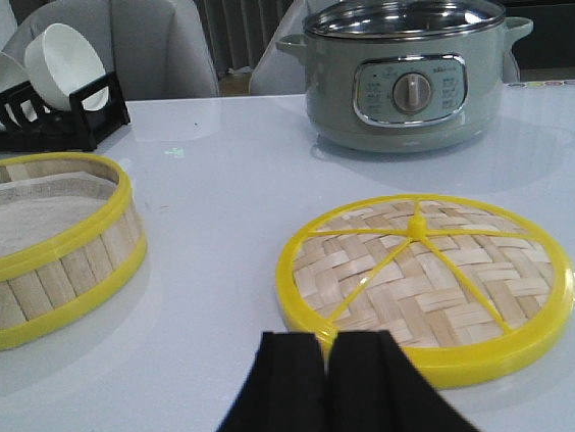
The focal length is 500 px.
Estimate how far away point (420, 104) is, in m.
0.530
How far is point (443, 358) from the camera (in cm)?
30.0
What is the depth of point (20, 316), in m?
0.357
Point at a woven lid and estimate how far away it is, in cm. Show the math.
Pixel: (468, 283)
Edge pixels: (291, 241), (562, 326)
Apparent span = sqrt((562 - 291)^2 + (326 - 241)^2) = 284 px
Actual span: about 21.0 cm
Distance = focal length * actual span / apparent span = 500 * 21.0 / 284 = 37.0 cm
